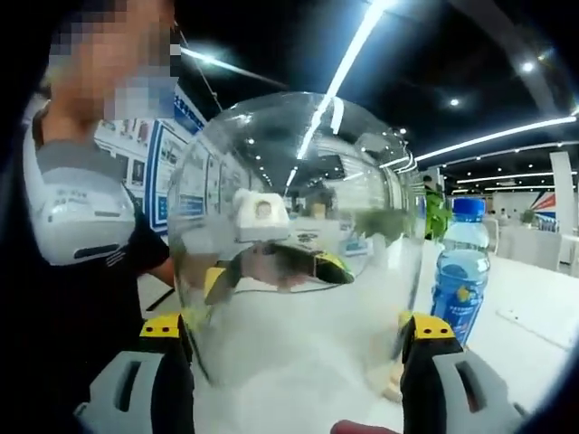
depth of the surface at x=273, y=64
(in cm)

Estimated at 190.0 centimetres.

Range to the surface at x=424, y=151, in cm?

It's roughly 356.4 centimetres from the lens.

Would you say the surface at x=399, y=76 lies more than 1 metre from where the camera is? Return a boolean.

true

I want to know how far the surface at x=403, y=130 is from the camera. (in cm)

Somewhere near 309.2 centimetres.

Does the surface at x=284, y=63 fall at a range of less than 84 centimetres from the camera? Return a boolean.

false

